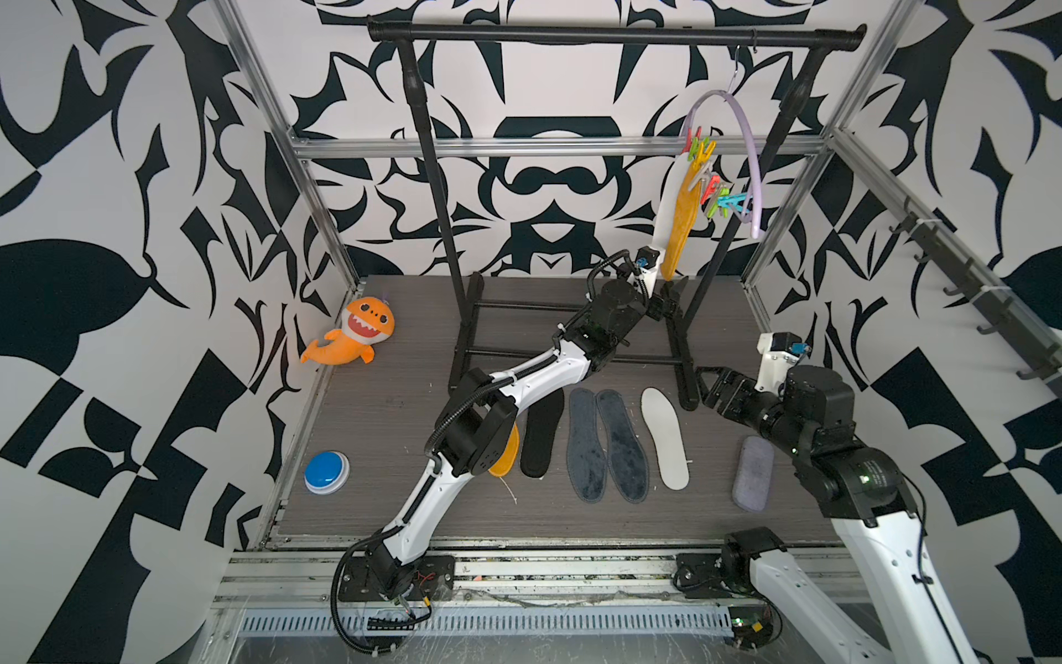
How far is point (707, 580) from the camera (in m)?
0.748
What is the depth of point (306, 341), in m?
1.030
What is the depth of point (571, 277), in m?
1.270
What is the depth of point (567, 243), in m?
1.179
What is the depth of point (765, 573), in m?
0.618
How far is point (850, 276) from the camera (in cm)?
88.2
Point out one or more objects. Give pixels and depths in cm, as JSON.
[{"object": "orange shark plush toy", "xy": [365, 321], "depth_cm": 102.5}, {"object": "orange-edged insole", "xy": [660, 414], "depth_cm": 96.0}, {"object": "grey fabric case", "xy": [754, 478], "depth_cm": 83.7}, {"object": "blue round button", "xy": [328, 470], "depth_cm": 86.3}]
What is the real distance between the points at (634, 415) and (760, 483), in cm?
27.7
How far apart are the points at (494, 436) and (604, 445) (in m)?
0.434
